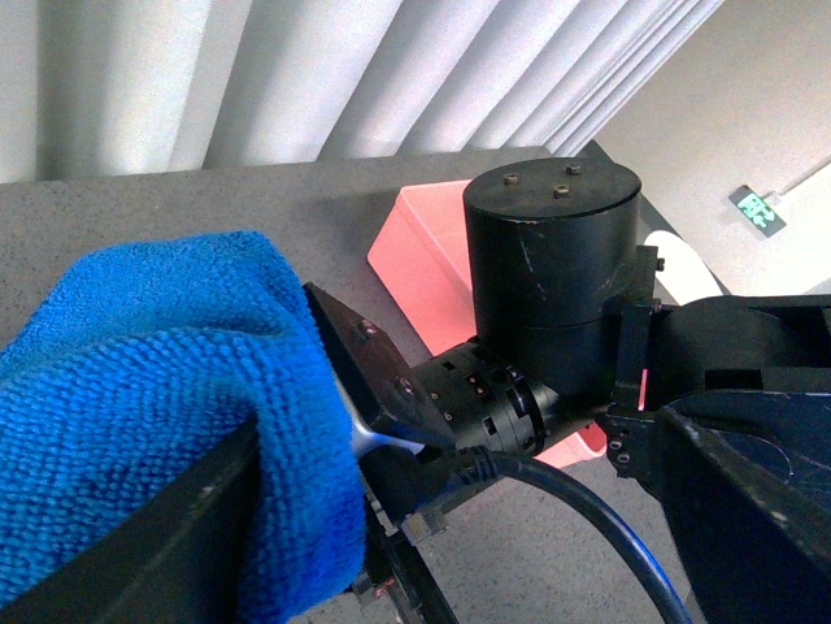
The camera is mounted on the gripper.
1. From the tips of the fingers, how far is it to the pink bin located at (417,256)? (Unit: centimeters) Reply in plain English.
Close to 42.4 cm.
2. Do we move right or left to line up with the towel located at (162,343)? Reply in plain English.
left
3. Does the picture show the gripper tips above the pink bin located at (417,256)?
No.
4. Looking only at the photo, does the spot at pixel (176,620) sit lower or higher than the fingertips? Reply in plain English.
The spot at pixel (176,620) is lower in the photo.
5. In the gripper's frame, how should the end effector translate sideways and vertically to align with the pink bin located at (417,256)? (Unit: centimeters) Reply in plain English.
Move the gripper 0.6 cm left and 13.5 cm down.
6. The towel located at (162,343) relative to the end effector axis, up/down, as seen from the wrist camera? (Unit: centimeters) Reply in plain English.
That's 2.0 cm up, gripper frame.
